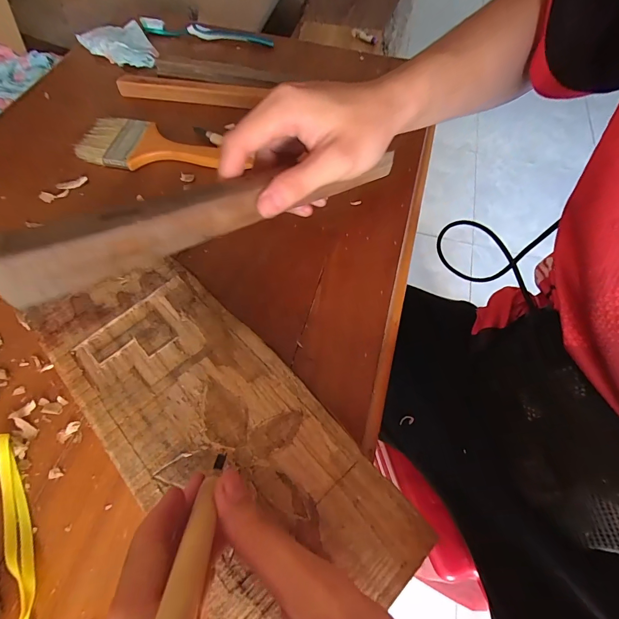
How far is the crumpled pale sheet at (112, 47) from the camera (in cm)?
47.3
